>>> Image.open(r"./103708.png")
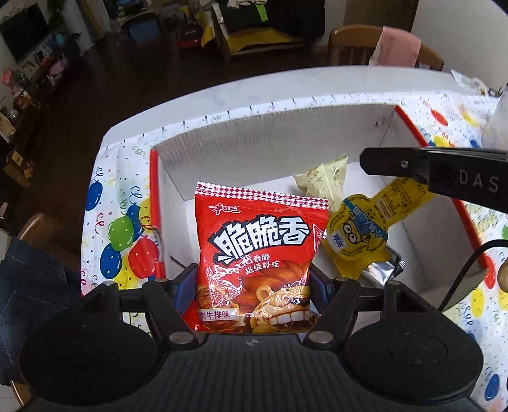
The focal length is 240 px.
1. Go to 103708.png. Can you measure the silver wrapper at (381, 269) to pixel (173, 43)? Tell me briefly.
289.0 cm or so.
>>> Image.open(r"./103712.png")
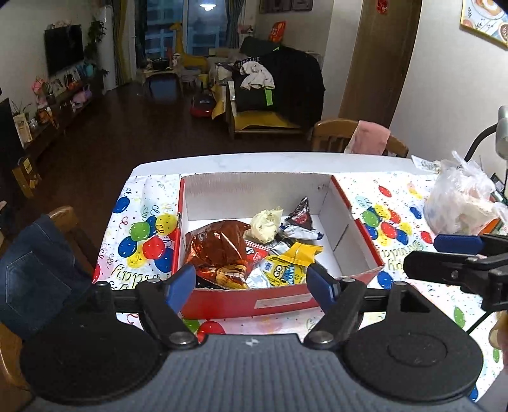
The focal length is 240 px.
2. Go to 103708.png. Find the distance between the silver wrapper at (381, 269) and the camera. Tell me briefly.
The camera is 22.3 cm from the silver wrapper at (381, 269).
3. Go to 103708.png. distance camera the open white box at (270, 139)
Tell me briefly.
The open white box at (270, 139) sits about 24.5 cm away.
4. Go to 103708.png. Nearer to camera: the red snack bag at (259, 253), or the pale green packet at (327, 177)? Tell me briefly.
Going with the red snack bag.
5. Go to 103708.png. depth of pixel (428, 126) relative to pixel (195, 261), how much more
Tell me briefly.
My estimate is 7.7 cm.
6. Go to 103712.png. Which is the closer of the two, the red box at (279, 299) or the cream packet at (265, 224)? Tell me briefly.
It's the red box.
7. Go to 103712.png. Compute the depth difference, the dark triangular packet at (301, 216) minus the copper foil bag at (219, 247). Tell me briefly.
Depth difference is 13.8 cm.
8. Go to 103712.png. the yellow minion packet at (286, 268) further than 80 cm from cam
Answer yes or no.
No
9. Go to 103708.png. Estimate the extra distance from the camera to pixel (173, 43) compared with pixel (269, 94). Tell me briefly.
Roughly 168.9 cm farther from the camera.
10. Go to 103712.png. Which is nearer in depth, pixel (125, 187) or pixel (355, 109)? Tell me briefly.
Pixel (125, 187) is closest.
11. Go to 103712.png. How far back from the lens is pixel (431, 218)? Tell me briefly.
I'd estimate 49.9 cm.
